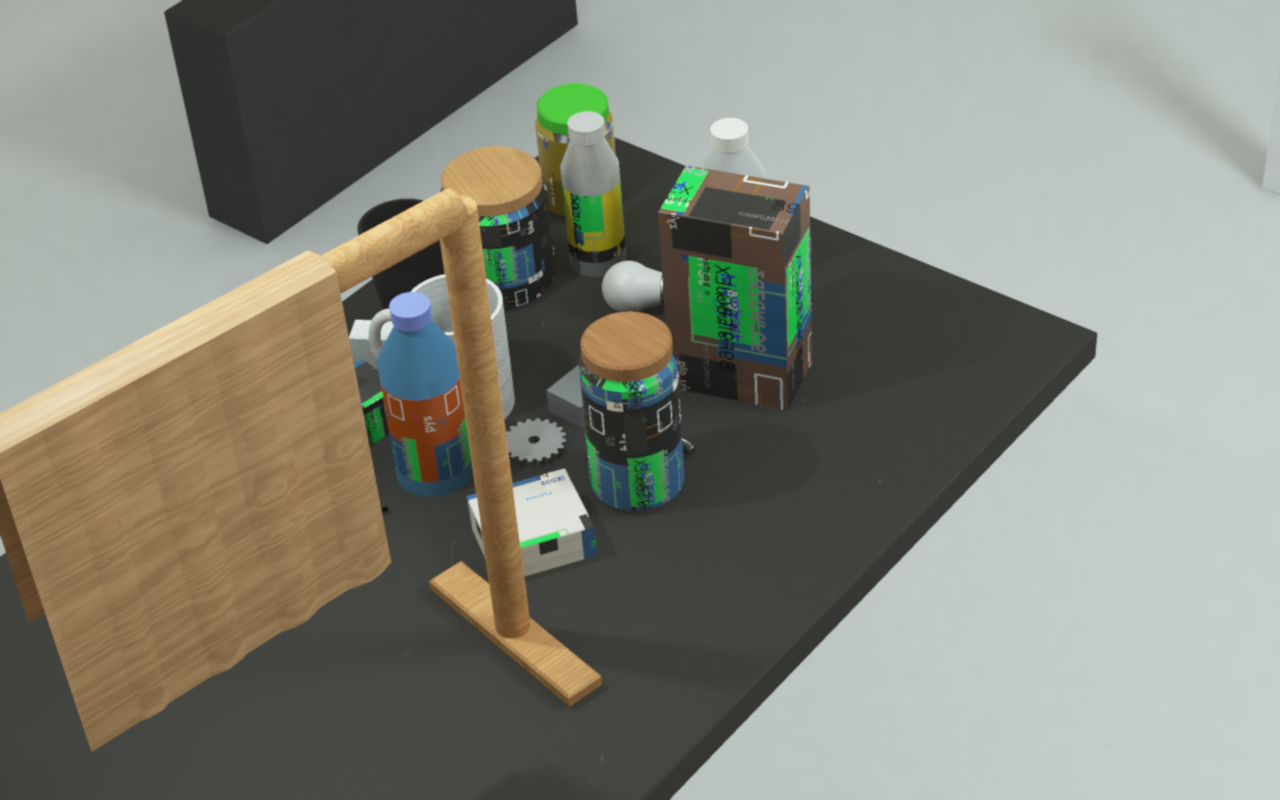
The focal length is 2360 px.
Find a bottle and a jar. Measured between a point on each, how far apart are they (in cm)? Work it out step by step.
Bottle: at (592, 198), depth: about 194.9 cm
Jar: at (631, 411), depth: about 170.9 cm
Gap across the image: about 17.8 cm
Depth gap = 194.9 - 170.9 = 24.0 cm
Straight-line distance = sqrt(gap across the image^2 + depth gap^2) = sqrt(17.8^2 + 24.0^2) = 29.9 cm
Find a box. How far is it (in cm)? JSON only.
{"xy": [546, 522], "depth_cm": 173.3}
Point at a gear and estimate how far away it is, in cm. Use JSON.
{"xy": [543, 446], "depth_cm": 183.3}
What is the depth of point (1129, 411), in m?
2.910
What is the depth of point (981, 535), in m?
2.761
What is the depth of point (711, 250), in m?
1.779
